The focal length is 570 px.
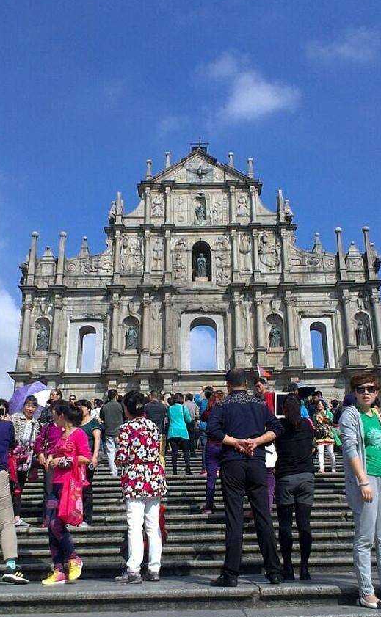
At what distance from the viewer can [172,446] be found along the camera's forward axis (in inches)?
431

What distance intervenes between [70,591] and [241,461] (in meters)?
1.75

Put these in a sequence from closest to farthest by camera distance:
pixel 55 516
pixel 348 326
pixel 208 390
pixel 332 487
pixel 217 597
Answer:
1. pixel 217 597
2. pixel 55 516
3. pixel 332 487
4. pixel 208 390
5. pixel 348 326

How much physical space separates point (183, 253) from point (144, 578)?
22274mm

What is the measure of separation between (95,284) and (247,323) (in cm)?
727

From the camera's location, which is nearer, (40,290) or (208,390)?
(208,390)

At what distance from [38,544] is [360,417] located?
4.30m

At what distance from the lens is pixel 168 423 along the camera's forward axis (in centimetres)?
1098

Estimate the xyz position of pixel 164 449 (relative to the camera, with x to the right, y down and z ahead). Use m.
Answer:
(-0.57, 3.15, 12.70)

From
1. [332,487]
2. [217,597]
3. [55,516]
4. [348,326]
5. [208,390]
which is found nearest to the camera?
[217,597]

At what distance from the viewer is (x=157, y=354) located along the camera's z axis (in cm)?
2475

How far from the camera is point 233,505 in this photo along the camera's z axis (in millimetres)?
4965

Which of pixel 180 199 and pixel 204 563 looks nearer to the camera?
pixel 204 563

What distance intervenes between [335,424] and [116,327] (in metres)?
15.5

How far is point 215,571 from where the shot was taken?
583 cm

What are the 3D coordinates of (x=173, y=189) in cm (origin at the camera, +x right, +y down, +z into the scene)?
(-84, -593, 2843)

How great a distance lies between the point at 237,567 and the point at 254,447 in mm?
1006

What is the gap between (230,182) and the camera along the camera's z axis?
92.5 ft

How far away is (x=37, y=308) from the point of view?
25856 millimetres

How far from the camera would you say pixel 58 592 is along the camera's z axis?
462cm

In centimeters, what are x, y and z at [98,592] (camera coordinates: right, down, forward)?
(-73, 226, 452)

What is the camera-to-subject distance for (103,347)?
83.3 ft
